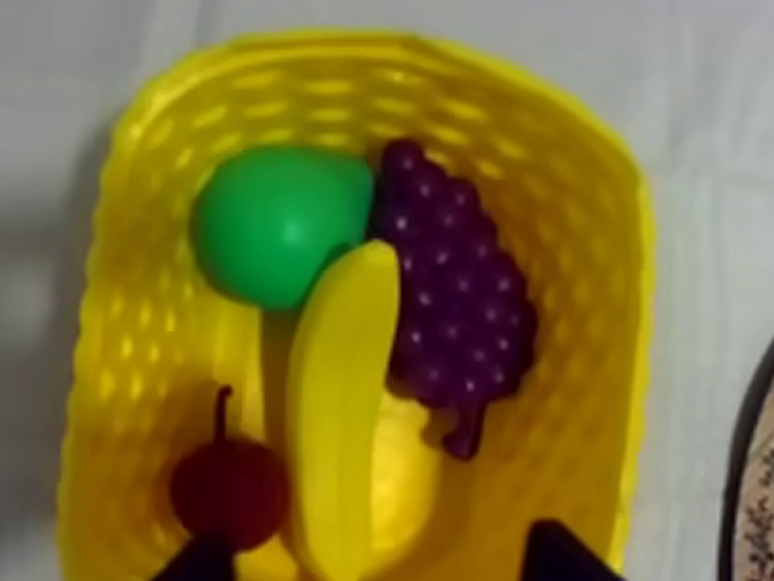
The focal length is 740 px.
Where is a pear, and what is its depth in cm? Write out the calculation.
Pixel: (275, 224)
Opposite edges: (258, 305), (297, 147)
Apparent span = √((297 − 258)² + (305 − 147)²) = 163 px
True span ≈ 6.9 cm
Distance = focal length × true span ÷ apparent span = 740 × 6.9 ÷ 163 = 31.3 cm
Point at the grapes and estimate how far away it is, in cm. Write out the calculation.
Pixel: (457, 309)
Opposite edges: (439, 166), (476, 451)
Apparent span = √((476 − 439)² + (451 − 166)²) = 287 px
True span ≈ 12.9 cm
Distance = focal length × true span ÷ apparent span = 740 × 12.9 ÷ 287 = 33.3 cm
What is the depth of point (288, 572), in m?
0.30
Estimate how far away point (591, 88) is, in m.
0.37
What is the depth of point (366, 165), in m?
0.32
